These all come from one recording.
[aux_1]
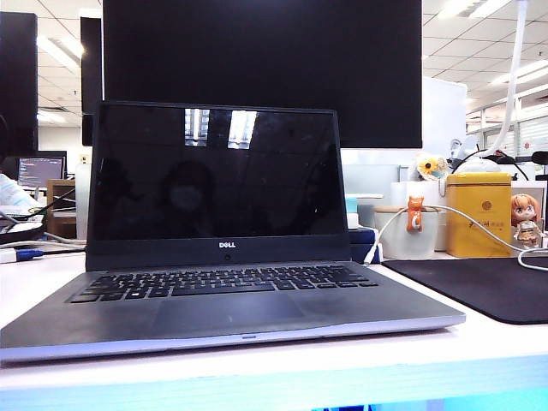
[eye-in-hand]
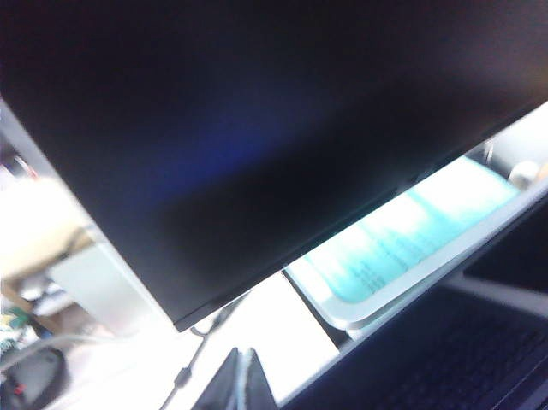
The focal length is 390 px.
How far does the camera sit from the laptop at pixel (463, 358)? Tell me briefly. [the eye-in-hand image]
About 403 millimetres.
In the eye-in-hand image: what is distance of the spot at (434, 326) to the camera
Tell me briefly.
Its depth is about 412 millimetres.
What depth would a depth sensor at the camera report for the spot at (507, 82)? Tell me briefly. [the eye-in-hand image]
Close to 358 millimetres.
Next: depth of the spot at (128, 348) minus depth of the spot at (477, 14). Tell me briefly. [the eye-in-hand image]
Estimated 221 millimetres.
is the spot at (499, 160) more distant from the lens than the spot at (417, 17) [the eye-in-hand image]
yes
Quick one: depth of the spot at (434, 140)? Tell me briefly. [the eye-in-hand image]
Maybe 348 millimetres.
